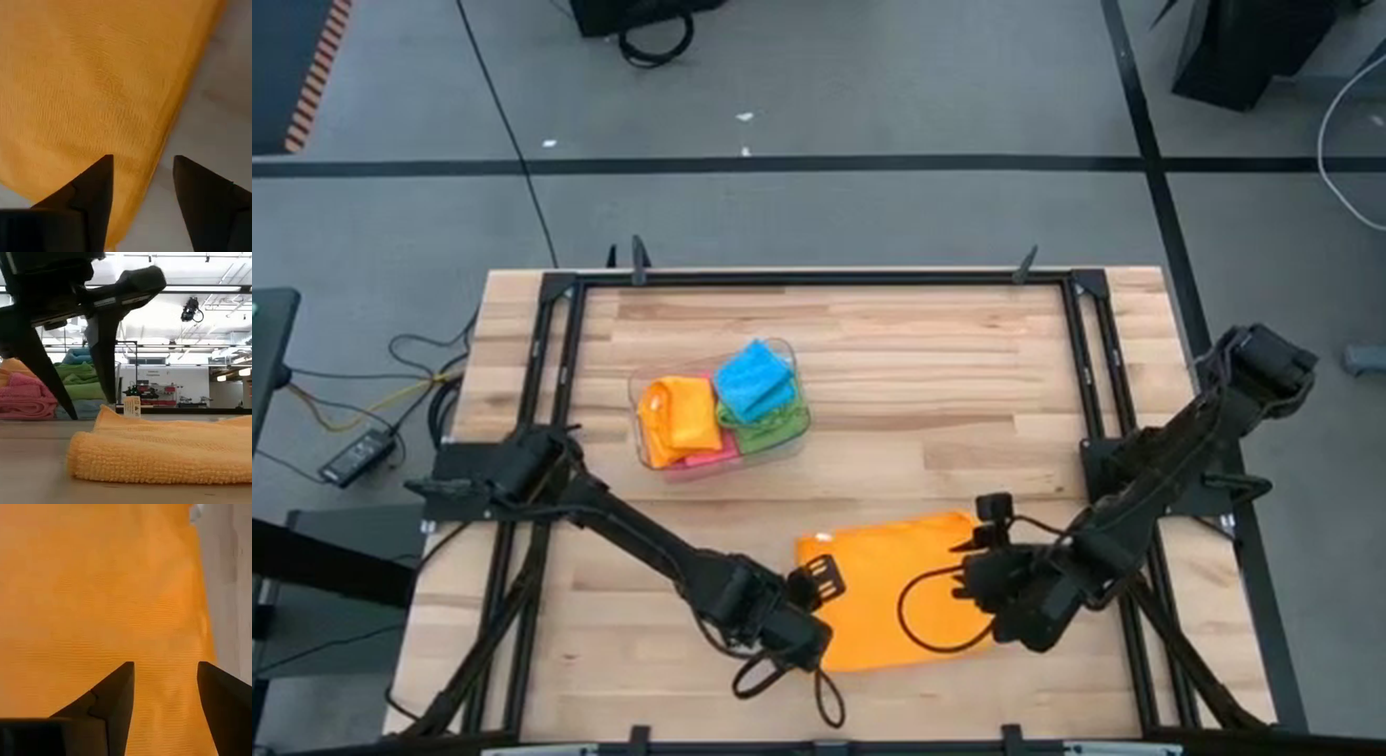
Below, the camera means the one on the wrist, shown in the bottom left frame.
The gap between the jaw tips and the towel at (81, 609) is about 10.9 centimetres.
